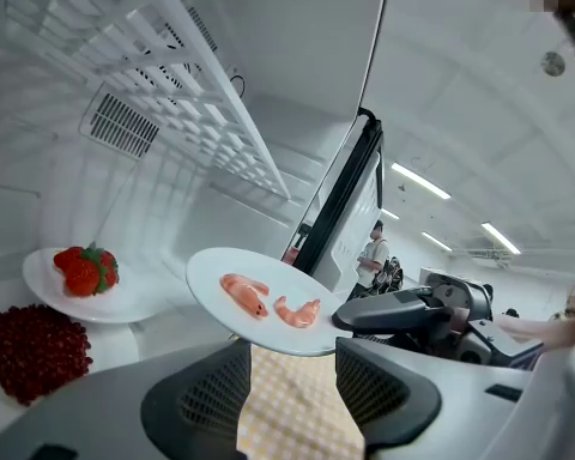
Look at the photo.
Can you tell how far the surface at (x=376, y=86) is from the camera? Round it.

The surface at (x=376, y=86) sits about 232 cm away.

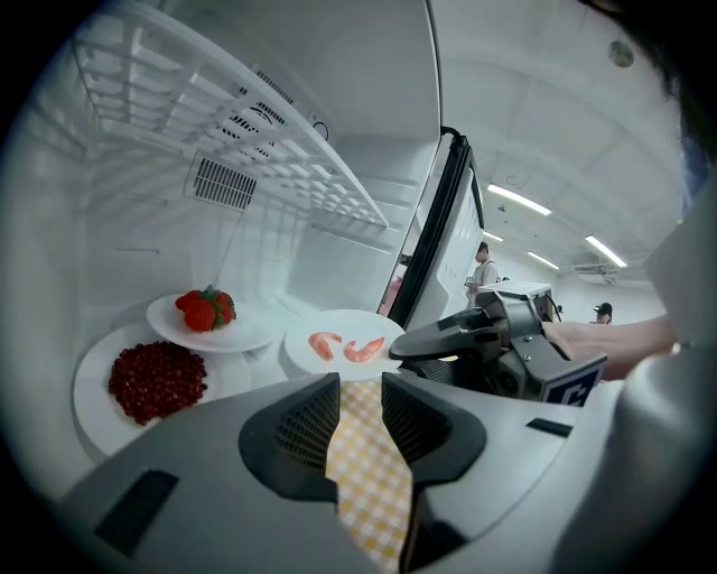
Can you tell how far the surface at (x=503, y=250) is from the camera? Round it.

The surface at (x=503, y=250) sits about 429 cm away.

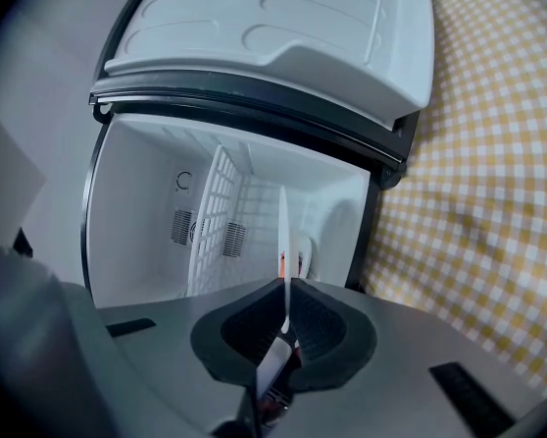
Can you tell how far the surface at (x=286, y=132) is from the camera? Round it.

The surface at (x=286, y=132) sits about 16 cm away.

